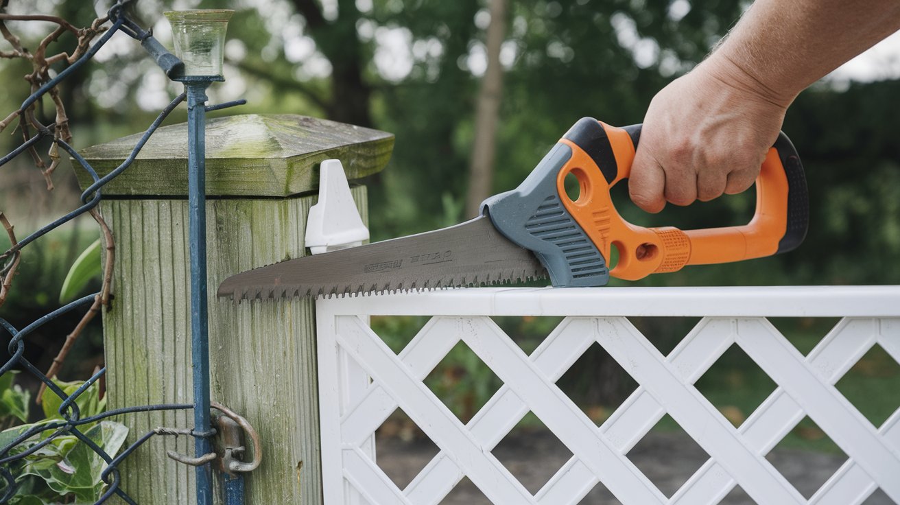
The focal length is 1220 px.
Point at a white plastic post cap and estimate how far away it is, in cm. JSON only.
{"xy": [334, 213], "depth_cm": 91.6}
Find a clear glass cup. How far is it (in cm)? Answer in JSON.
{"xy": [199, 39], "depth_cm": 85.5}
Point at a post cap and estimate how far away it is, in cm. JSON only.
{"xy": [240, 158], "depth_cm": 88.0}
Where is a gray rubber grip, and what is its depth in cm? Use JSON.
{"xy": [548, 225], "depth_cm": 90.6}
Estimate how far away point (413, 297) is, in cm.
89.3
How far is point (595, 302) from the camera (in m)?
0.849
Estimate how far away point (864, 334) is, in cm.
80.8
